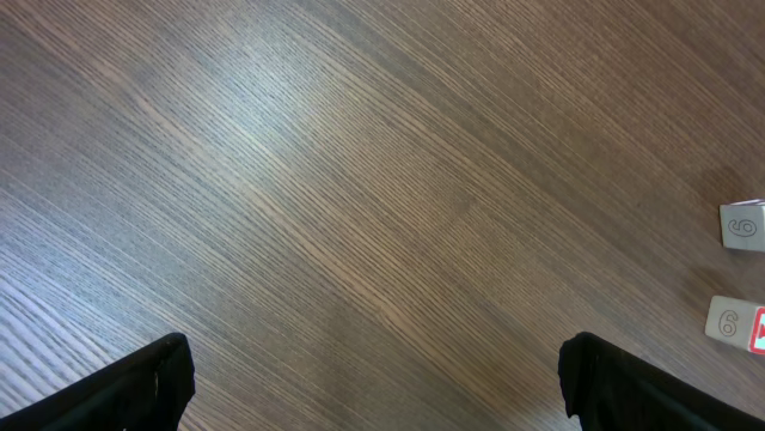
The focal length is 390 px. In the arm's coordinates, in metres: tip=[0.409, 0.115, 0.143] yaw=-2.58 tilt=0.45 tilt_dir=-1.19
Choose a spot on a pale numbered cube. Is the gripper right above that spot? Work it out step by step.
Pale numbered cube: at (742, 214)
Spot straight below the gripper: (361, 265)
Offset right in the picture ≈ 0.252 m
Offset up in the picture ≈ 0.036 m
Picture right, in the arm's axes = (cos(yaw), sin(yaw)) = (cos(-2.58), sin(-2.58)) = (-0.846, -0.533)
Picture up, in the arm's axes = (-sin(yaw), cos(yaw)) = (0.533, -0.846)
Move = offset right × picture right + offset up × picture up = 0.252 × (-0.846, -0.533) + 0.036 × (0.533, -0.846) = (-0.194, -0.165) m
Target = tip + move = (0.409, 0.115) + (-0.194, -0.165) = (0.215, -0.050) m
Length of the move = √((-0.194)² + (-0.165)²) = 0.255 m
Lined up (within 0.02 m)? 0.255 ≥ 0.02, so no
